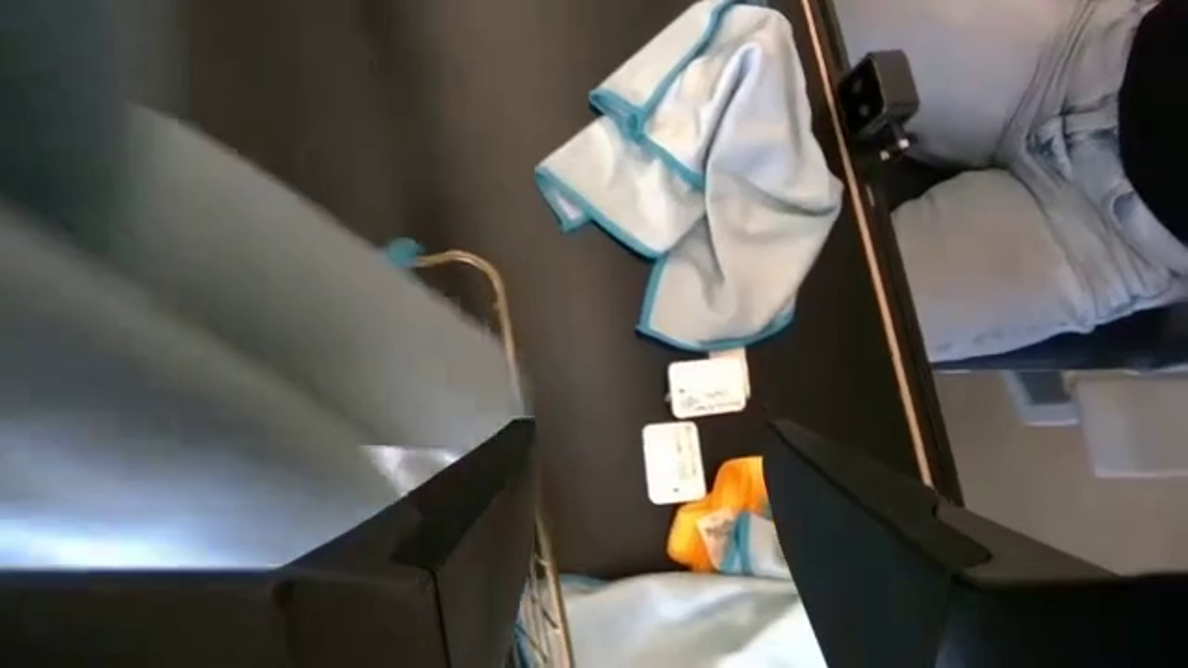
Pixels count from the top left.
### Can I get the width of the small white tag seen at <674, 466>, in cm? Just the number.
3.5

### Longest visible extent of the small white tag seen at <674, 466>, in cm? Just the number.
4.9

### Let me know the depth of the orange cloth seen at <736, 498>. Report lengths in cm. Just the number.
36.7

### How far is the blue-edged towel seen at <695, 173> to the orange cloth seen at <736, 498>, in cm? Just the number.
21.2

